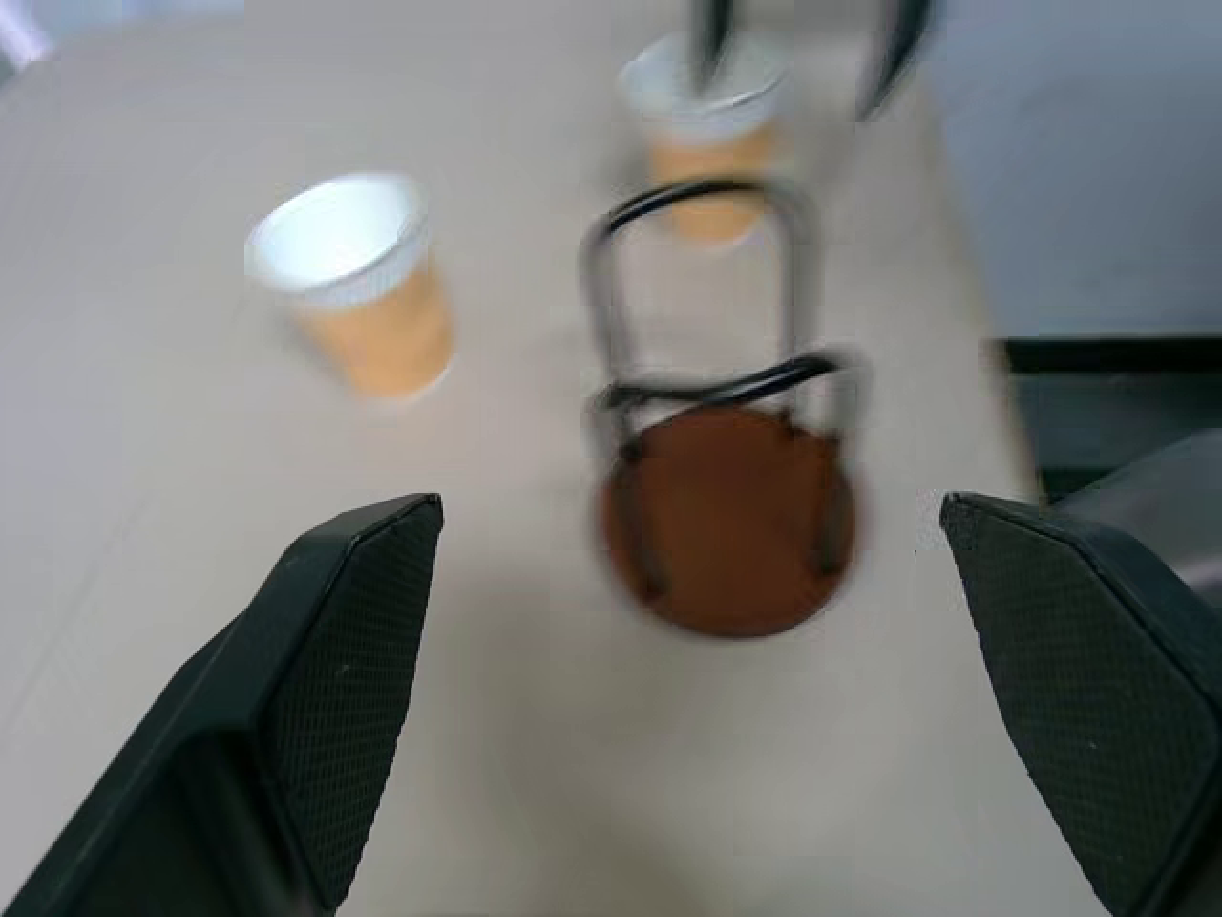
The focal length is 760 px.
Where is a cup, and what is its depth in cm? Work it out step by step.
Pixel: (358, 314)
Edges: (323, 182), (372, 397)
Size in pixels = √((372 - 323)² + (397 - 182)²) = 221 px
True size ≈ 9.9 cm
Depth = focal length × true size / size in pixels = 760 × 9.9 / 221 = 34.0 cm
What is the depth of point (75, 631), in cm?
31.6
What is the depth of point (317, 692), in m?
0.066
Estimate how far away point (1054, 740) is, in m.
0.079
